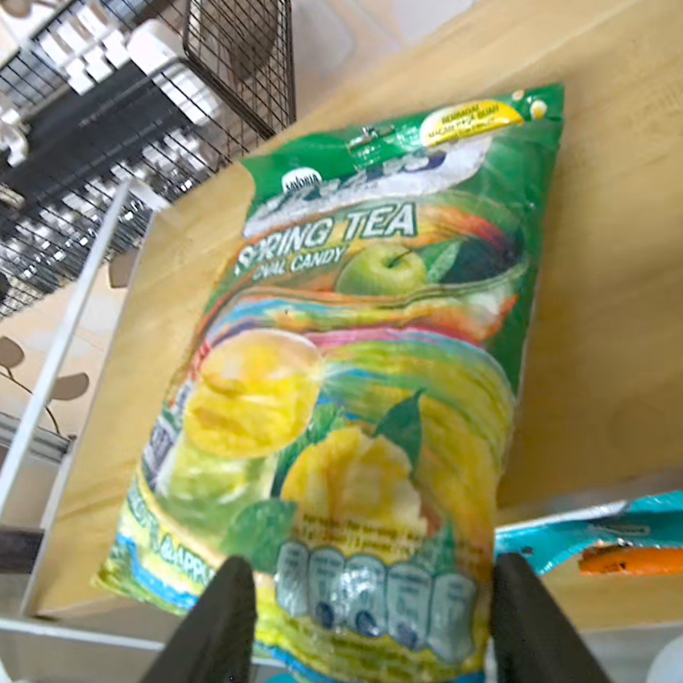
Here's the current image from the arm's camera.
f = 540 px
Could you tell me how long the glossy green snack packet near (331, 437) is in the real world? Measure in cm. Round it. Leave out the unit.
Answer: 14
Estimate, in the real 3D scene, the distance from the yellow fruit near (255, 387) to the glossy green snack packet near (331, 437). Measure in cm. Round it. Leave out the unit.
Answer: 3
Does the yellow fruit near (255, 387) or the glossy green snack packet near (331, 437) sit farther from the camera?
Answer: yellow fruit
